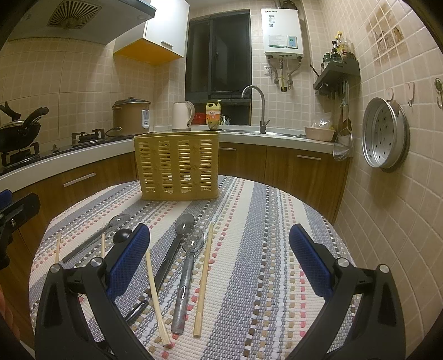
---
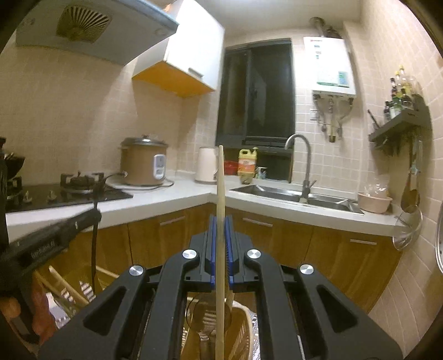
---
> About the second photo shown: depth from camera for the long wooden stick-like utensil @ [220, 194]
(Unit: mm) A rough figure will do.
136
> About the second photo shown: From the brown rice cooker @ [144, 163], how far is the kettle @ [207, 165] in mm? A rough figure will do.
428
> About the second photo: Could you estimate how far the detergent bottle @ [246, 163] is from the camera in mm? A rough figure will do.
1394
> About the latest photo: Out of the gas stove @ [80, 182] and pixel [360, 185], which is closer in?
gas stove @ [80, 182]
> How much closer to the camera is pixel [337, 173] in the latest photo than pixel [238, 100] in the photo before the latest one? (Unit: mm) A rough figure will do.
501
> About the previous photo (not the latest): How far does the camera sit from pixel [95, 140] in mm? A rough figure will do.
689
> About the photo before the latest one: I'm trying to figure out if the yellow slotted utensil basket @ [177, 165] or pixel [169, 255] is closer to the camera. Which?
pixel [169, 255]
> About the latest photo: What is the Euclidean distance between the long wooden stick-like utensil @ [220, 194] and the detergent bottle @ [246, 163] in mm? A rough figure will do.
1284
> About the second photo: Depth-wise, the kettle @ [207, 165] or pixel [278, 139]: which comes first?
kettle @ [207, 165]
